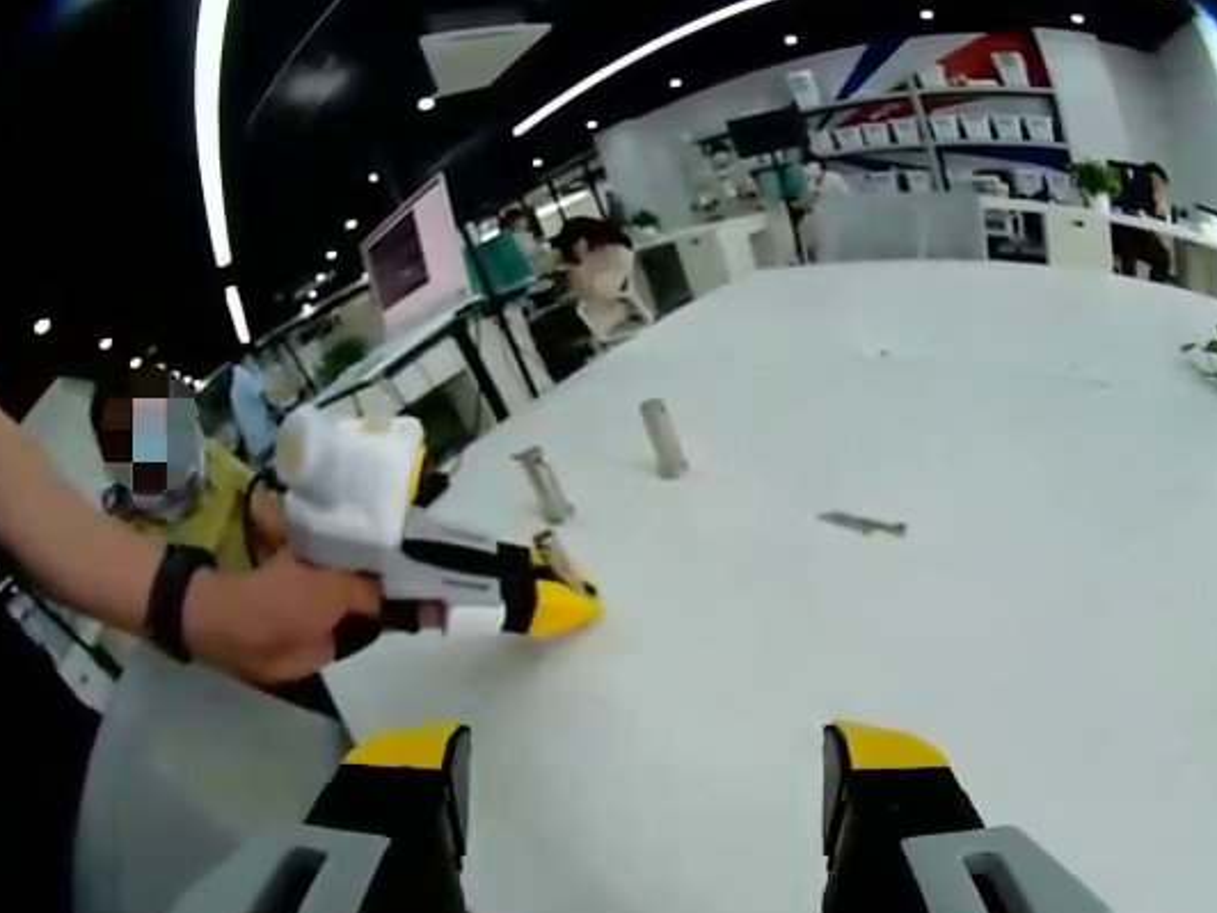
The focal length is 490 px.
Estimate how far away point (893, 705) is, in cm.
18.0
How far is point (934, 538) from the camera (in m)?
0.245
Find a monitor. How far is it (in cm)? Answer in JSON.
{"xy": [415, 250], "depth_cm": 73.5}
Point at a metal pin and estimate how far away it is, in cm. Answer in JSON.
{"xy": [655, 410], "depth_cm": 36.9}
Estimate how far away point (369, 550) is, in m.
0.205
